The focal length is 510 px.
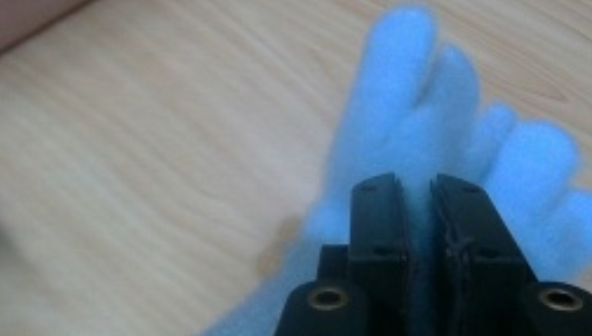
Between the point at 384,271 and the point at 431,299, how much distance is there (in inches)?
0.68

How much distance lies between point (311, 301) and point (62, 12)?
28.9 centimetres

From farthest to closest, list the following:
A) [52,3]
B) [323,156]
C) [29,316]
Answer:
[52,3], [323,156], [29,316]

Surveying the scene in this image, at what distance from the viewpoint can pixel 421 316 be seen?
0.284 ft

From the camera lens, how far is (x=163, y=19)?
0.305 m

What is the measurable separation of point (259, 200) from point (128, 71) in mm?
109

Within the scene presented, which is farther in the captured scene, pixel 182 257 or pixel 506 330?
pixel 182 257

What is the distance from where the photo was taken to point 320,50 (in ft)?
0.926

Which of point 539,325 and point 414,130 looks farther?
point 414,130

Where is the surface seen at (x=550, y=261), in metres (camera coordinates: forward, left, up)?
(0.115, -0.062, -0.023)

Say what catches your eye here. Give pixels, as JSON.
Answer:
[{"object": "fluffy light blue glove", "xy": [419, 92]}]

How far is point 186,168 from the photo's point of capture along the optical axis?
24.6 cm

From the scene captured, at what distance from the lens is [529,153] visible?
0.412 ft

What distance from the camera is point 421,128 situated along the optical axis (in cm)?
13.4

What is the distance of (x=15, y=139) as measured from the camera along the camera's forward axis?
0.264m

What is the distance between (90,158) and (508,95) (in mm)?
208

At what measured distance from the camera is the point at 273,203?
0.758ft

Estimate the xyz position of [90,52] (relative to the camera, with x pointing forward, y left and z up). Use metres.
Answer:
(0.294, 0.108, 0.061)
